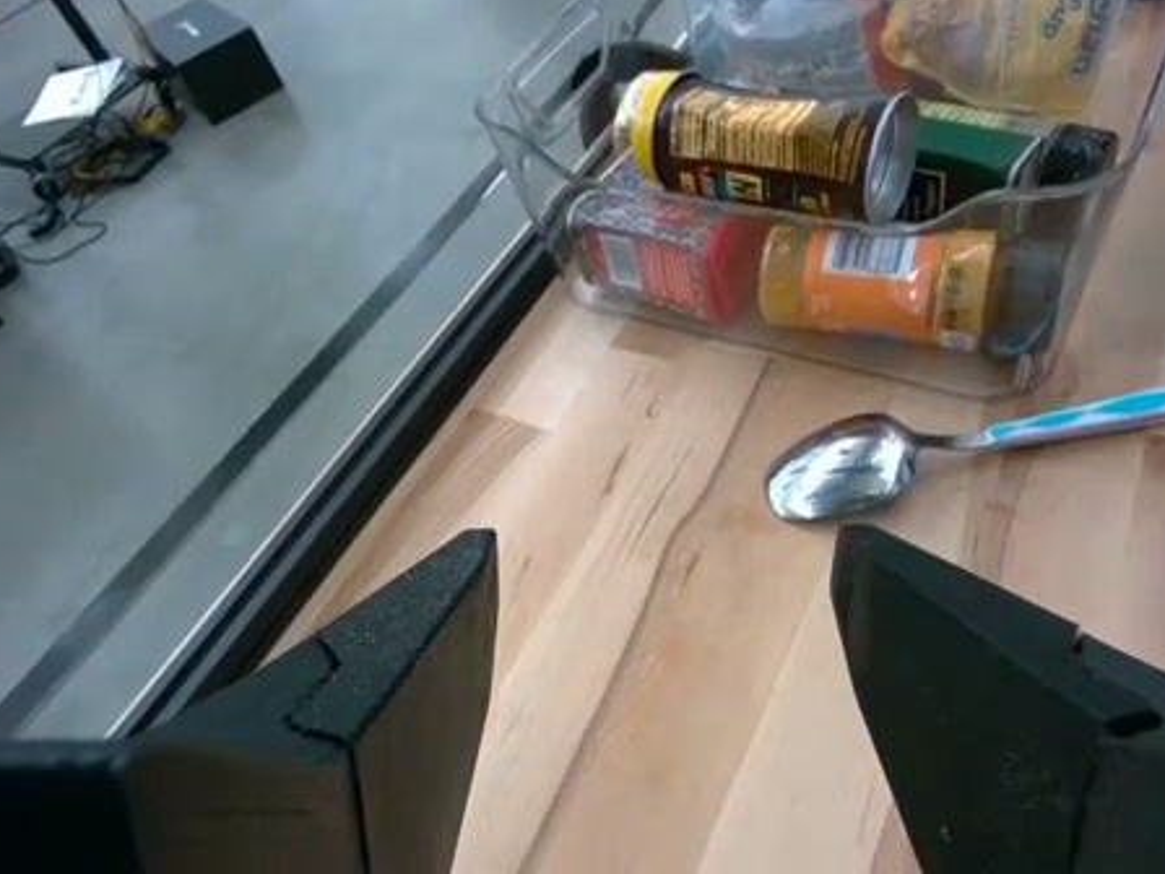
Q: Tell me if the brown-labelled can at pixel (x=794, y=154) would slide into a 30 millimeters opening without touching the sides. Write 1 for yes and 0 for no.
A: 0
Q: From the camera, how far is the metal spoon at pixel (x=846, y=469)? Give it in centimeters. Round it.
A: about 32 centimeters
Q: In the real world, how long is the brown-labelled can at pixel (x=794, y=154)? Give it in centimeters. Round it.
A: about 12 centimeters
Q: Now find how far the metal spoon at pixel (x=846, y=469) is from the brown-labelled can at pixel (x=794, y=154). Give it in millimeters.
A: about 121 millimeters
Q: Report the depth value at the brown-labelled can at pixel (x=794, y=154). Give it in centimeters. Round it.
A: about 32 centimeters
